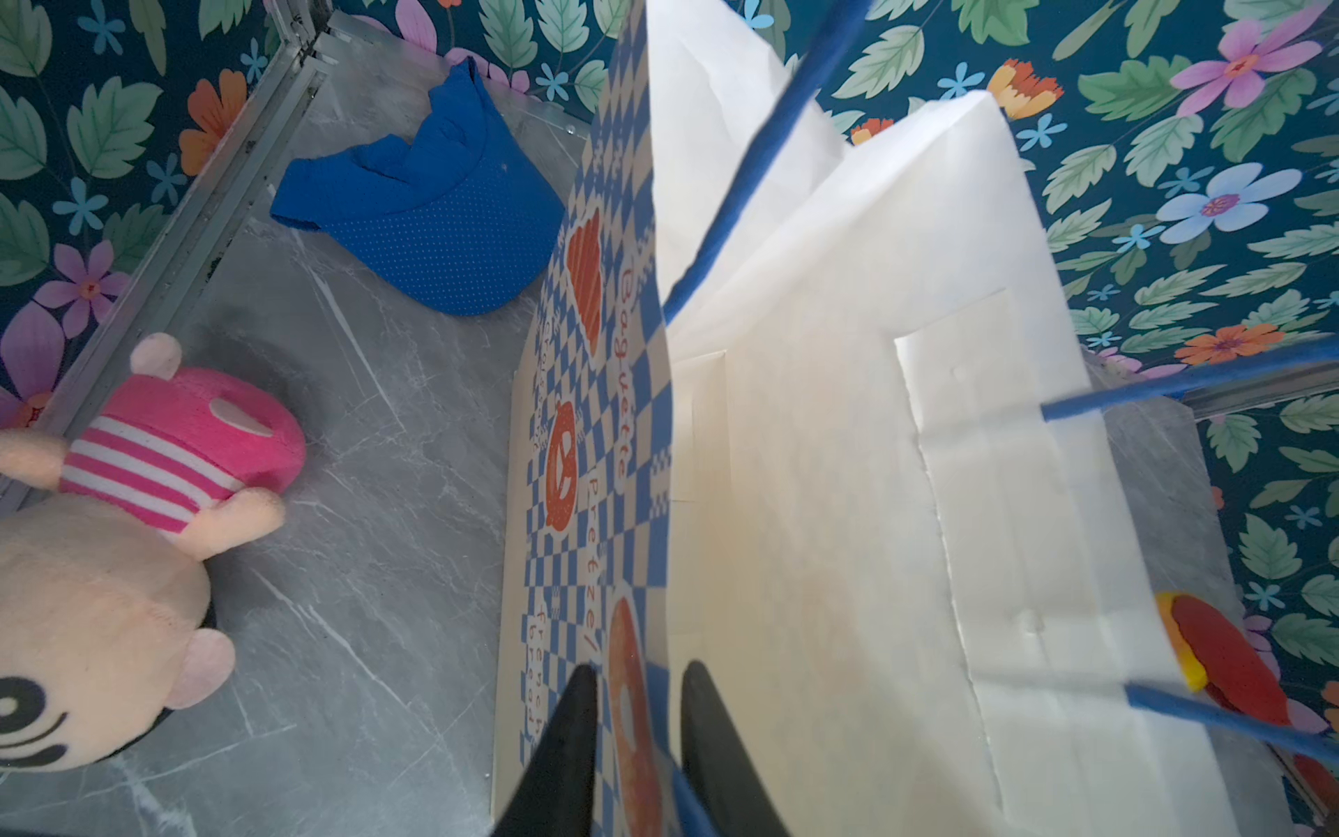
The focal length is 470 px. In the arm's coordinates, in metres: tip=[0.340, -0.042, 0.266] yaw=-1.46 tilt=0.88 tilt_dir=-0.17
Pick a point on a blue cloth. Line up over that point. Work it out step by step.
Blue cloth: pixel (434, 210)
Going straight down, the gripper lands at: (638, 693)
Offset right in the image ≈ -0.089 m
Offset up in the image ≈ 0.275 m
Image right, in the arm's axes = (cos(yaw), sin(yaw)) = (cos(-1.46), sin(-1.46)) = (0.111, -0.994)
Image up, in the arm's axes = (-sin(yaw), cos(yaw)) = (0.994, 0.111)
Move = offset right × image right + offset up × image up = -0.089 × (0.111, -0.994) + 0.275 × (0.994, 0.111) = (0.263, 0.119) m
New position = tip + move = (0.340, -0.042) + (0.263, 0.119) = (0.603, 0.077) m
Distance to move = √(0.263² + 0.119²) = 0.289 m
Lined up before moving (within 0.02 m)? 0.289 ≥ 0.02, so no
